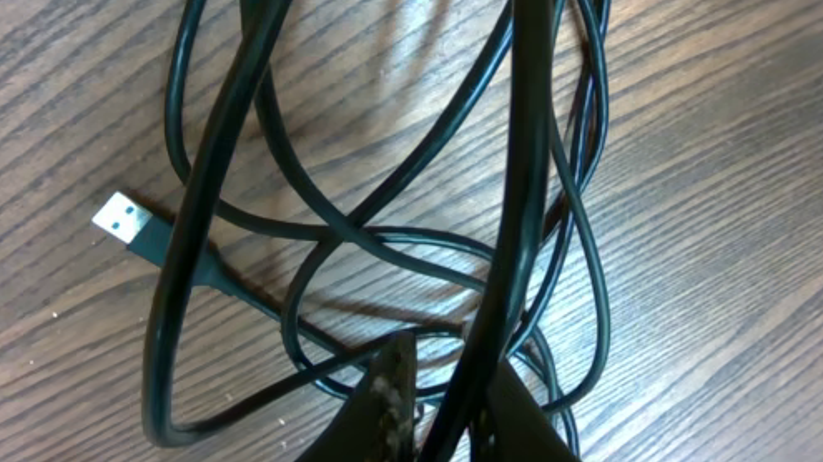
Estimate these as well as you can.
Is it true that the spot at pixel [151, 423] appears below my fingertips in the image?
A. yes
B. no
A. yes
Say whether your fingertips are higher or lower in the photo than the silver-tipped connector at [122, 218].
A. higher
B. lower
B. lower
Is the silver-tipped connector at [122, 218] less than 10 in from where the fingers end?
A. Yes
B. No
A. Yes
